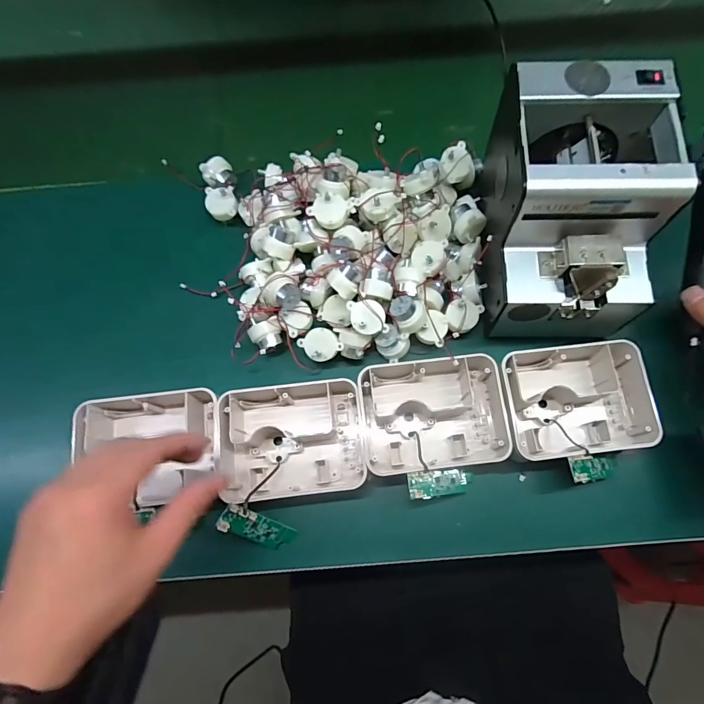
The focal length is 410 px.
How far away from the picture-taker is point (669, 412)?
36.5 cm

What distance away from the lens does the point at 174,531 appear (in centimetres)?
25.7

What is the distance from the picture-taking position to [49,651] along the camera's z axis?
0.205 meters

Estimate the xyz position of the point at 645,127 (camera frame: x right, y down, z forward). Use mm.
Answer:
(243, -183, 334)

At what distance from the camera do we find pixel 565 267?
1.064 ft

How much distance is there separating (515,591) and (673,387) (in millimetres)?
264

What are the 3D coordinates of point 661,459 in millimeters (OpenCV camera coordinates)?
(298, 104, 359)

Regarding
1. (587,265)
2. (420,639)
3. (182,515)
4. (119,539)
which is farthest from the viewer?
(420,639)

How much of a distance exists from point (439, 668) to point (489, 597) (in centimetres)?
9.2

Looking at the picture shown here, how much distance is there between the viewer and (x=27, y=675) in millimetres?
201

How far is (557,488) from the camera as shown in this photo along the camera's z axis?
1.159 ft

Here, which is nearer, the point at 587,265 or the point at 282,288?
the point at 587,265

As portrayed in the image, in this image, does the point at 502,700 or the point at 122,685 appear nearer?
the point at 122,685

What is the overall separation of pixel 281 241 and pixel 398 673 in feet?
1.544

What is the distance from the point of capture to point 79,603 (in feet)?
0.704

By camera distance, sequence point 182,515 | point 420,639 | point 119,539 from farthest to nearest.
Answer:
point 420,639 → point 182,515 → point 119,539

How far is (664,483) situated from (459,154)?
1.242 feet

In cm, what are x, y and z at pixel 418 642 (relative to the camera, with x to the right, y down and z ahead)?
(7.4, 32.5, 41.8)

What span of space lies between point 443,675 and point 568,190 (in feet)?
1.558

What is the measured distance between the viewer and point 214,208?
0.468 meters

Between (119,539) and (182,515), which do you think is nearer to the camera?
(119,539)

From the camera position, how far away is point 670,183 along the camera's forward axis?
28.8cm

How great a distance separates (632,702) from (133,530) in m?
0.480
